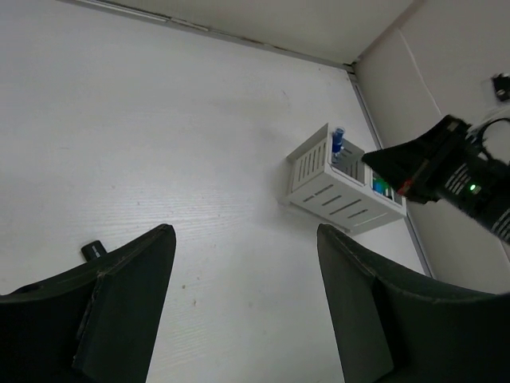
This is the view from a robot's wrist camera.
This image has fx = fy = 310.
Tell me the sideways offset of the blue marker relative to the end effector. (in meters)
Right by 0.141 m
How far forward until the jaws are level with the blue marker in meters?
0.319 m
